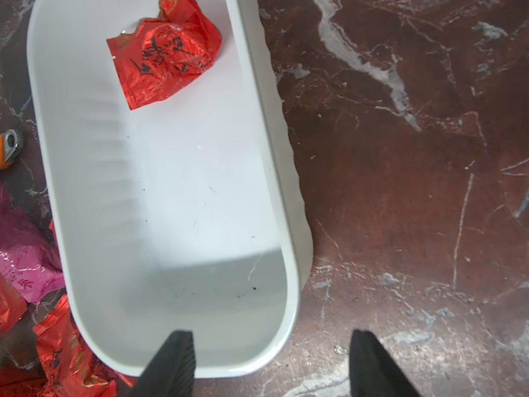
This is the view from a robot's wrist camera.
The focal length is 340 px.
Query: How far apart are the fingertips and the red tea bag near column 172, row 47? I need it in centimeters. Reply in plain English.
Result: Around 18.7 cm, I'd say.
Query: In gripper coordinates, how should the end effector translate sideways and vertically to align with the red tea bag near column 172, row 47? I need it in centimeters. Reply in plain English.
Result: The gripper should go 6.6 cm left and 4.8 cm up.
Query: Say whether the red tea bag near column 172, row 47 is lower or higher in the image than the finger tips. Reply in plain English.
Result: In the image, the red tea bag near column 172, row 47 appears higher than the finger tips.
